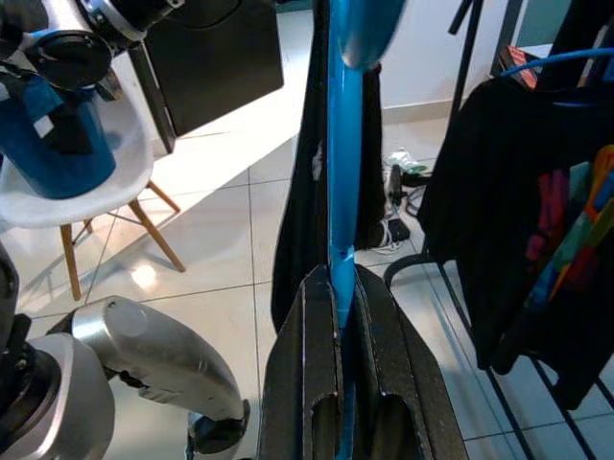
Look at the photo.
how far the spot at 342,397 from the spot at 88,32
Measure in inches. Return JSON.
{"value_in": 15.0}
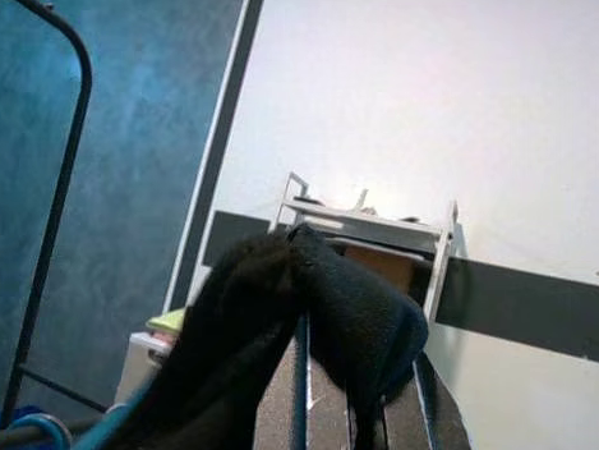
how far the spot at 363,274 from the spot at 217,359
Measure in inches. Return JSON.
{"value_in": 1.3}
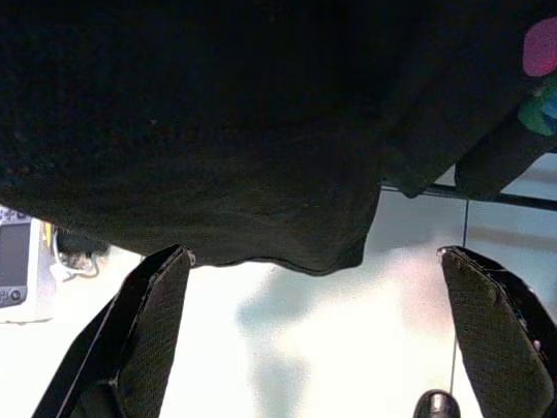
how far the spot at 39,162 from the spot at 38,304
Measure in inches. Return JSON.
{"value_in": 32.1}
